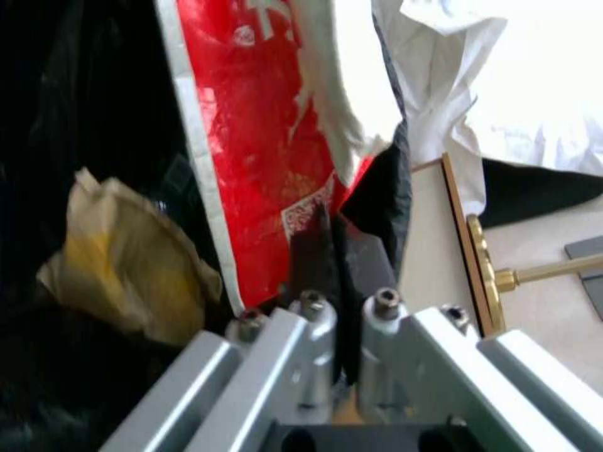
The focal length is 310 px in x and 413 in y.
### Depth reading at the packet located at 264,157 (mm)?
Approximately 143 millimeters

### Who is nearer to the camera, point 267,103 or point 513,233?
Point 267,103

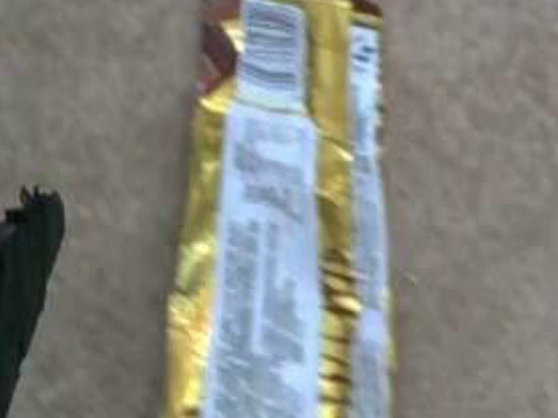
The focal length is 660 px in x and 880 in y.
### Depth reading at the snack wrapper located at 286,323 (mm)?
Approximately 202 millimeters

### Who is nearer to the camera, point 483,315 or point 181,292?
Point 181,292

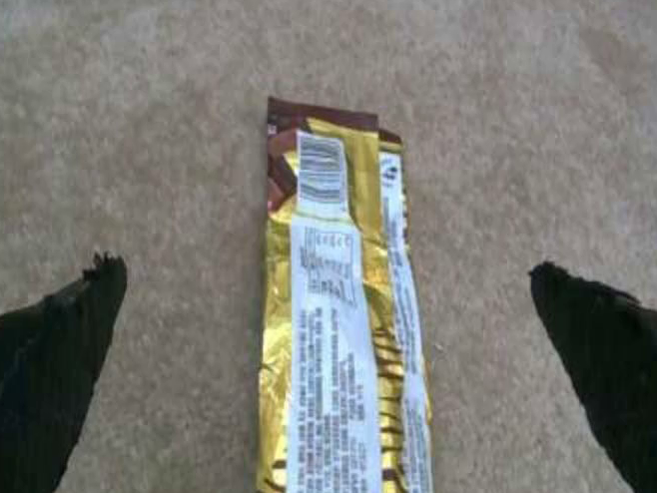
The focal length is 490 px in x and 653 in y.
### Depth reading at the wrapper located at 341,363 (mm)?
Approximately 193 millimeters

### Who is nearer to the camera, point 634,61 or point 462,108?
Point 462,108

